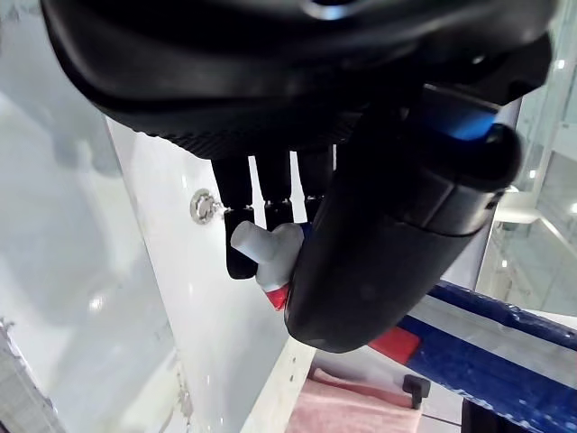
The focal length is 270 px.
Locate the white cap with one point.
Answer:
(267, 252)

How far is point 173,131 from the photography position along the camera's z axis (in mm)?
67

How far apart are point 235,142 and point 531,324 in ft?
0.322

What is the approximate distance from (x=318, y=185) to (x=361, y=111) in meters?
0.067

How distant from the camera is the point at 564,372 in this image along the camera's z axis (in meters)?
0.069

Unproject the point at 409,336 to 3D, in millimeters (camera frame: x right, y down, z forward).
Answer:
(33, 33, 83)

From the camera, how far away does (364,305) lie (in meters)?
0.064

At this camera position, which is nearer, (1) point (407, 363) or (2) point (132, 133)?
(1) point (407, 363)

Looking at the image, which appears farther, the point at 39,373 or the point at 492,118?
the point at 39,373

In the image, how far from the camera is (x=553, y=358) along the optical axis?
71 millimetres

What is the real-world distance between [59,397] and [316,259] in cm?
16.8

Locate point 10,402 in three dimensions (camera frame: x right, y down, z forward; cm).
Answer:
(-13.4, 8.1, 12.1)

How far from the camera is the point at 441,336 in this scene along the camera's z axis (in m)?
0.081

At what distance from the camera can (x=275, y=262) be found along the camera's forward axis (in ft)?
0.314

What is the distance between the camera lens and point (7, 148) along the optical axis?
4.44 inches

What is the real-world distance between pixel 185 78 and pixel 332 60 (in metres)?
0.026

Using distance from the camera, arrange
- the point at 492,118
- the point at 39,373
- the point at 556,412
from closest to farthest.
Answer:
the point at 492,118 → the point at 556,412 → the point at 39,373

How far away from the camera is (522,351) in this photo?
0.073m
